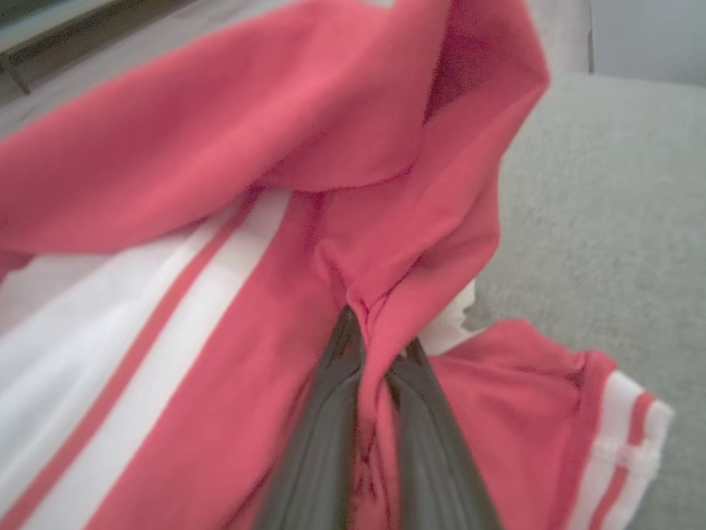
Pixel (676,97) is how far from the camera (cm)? 20.3
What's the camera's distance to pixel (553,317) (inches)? 4.7
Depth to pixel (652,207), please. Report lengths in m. 0.146
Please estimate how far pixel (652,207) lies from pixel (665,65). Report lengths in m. 0.434
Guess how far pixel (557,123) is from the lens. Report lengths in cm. 19.7
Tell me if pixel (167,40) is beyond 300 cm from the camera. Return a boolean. false
